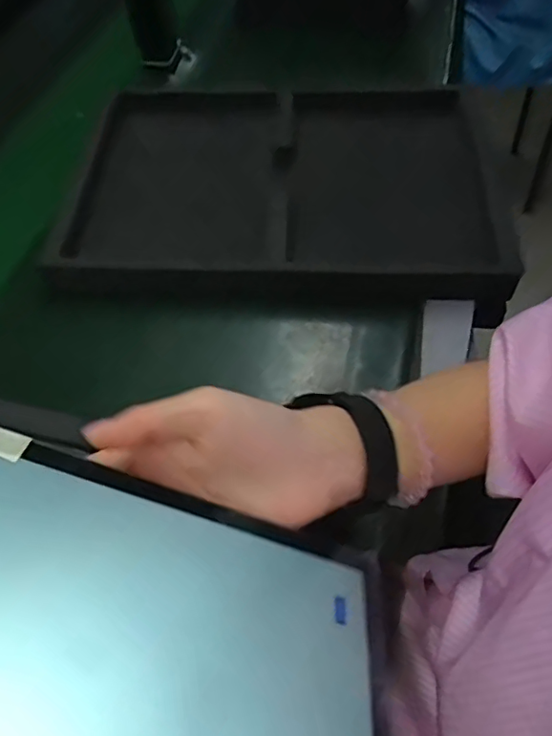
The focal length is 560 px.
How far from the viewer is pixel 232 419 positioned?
258 mm

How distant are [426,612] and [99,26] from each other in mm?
955

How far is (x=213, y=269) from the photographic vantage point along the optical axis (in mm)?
501

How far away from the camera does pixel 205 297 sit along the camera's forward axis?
510 mm

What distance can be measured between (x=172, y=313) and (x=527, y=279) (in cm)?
114.5

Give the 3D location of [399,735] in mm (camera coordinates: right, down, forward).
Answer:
(99, 293, 447)

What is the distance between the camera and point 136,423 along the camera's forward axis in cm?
24.6

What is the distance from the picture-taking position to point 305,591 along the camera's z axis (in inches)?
9.95

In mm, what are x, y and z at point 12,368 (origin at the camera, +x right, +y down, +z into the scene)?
(-265, 0, 562)

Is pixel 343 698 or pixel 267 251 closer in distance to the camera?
pixel 343 698

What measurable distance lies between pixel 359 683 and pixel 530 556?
129 millimetres

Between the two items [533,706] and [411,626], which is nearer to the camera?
[533,706]

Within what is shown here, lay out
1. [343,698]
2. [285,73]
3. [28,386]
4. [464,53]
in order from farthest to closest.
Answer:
[464,53], [285,73], [28,386], [343,698]

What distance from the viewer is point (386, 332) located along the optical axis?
1.599 feet

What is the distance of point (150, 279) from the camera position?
0.512 m

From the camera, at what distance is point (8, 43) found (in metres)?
0.923

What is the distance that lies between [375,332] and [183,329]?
0.178m

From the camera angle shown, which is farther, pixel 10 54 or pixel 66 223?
pixel 10 54

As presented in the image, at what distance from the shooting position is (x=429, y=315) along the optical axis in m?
0.529

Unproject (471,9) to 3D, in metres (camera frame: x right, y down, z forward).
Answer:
(0.389, -0.714, 1.113)

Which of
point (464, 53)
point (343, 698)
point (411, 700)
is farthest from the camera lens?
point (464, 53)

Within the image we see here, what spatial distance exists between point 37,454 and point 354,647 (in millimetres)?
158

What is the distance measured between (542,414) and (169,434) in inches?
8.13
